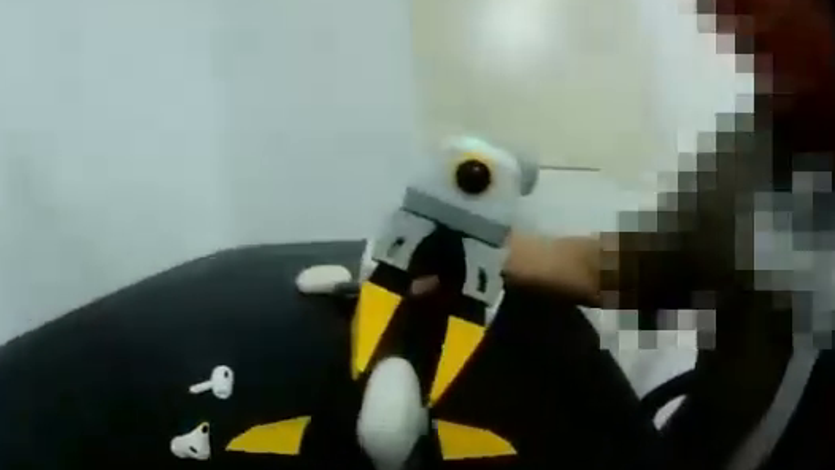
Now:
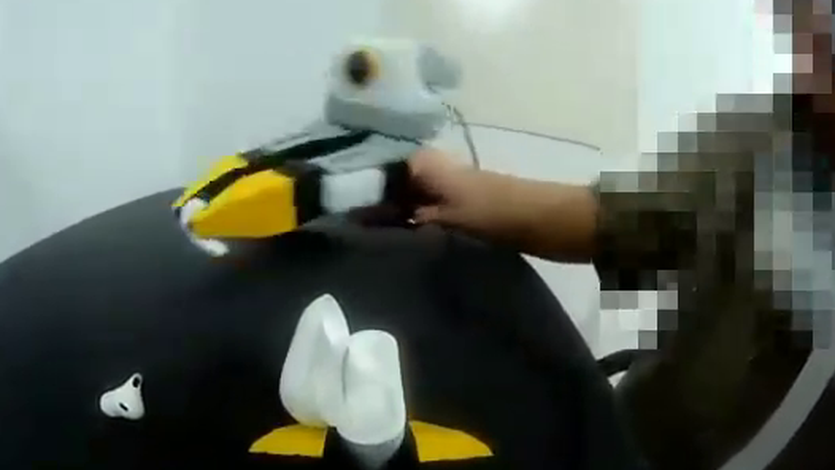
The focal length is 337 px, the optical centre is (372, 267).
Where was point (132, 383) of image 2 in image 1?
[201, 430]
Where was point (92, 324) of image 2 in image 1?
[159, 378]
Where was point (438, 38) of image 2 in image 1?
[467, 84]
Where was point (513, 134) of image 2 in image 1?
[551, 170]
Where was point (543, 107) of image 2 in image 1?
[576, 138]
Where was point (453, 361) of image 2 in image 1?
[495, 403]
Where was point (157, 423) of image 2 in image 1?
[224, 463]
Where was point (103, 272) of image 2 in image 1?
[166, 330]
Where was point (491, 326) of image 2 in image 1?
[532, 367]
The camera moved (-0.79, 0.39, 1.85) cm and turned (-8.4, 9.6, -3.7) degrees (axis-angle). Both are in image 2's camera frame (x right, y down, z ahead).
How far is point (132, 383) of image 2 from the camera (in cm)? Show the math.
Same point in image 1: (201, 430)
Lens distortion: too large to triangulate
Depth ~ 11.8 cm
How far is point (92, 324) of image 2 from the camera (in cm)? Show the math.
Same point in image 1: (159, 378)
Lens distortion: too large to triangulate
Depth ~ 17.0 cm
